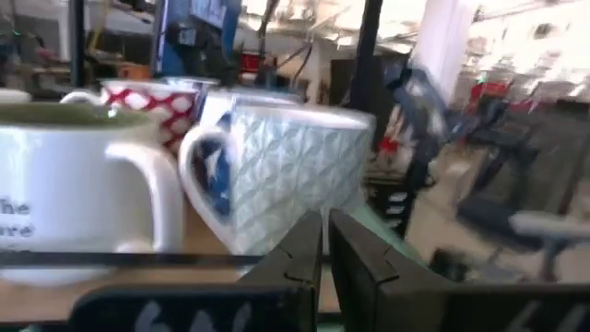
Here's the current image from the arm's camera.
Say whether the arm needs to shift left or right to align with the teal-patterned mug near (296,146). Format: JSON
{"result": "left"}
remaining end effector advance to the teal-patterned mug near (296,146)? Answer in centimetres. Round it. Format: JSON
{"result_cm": 4}
